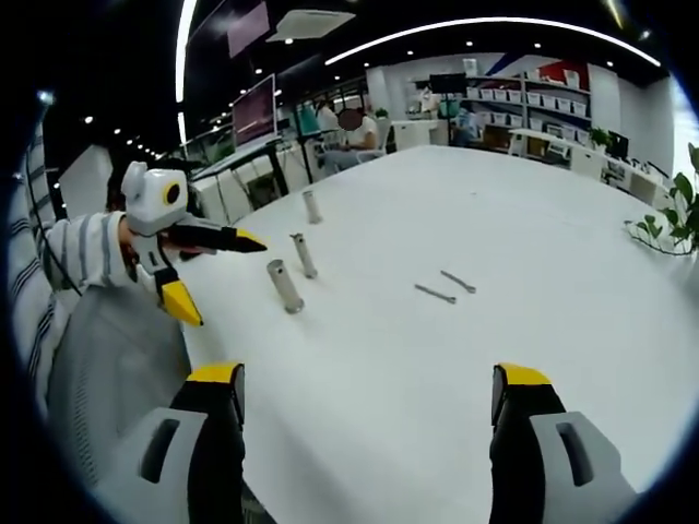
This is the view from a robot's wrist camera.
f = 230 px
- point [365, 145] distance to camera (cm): 213.6
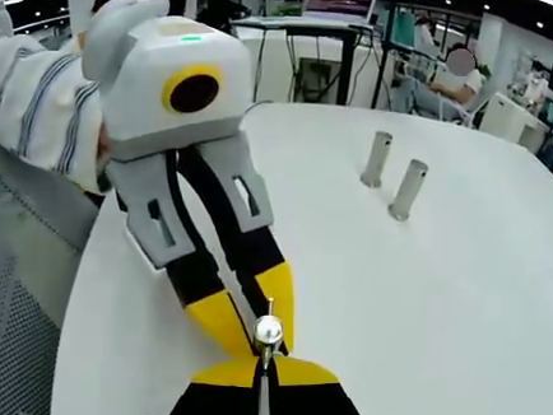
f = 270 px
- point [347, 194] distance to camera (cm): 29.0
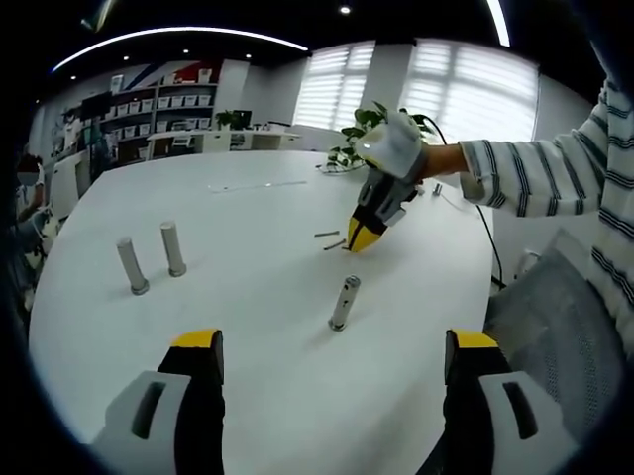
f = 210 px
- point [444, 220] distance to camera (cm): 63.7
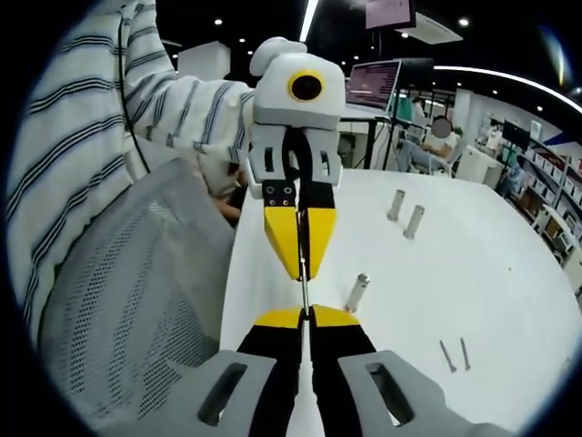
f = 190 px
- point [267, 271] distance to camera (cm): 26.2
